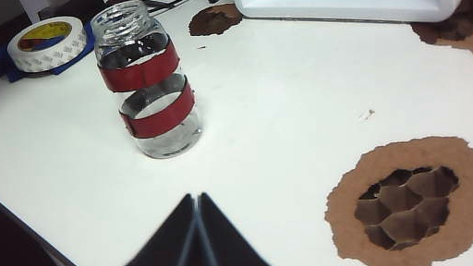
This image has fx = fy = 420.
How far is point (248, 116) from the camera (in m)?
0.378
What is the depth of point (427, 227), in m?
0.243
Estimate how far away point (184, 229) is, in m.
0.084
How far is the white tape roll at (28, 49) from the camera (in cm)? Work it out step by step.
Real span ~ 11.0 cm
Edge pixels: (11, 59), (83, 30)
Span in the image = sqrt((83 - 11)**2 + (59 - 30)**2) = 78 px
Distance = focal length * real span / span in the image = 420 * 11.0 / 78 = 59.2 cm
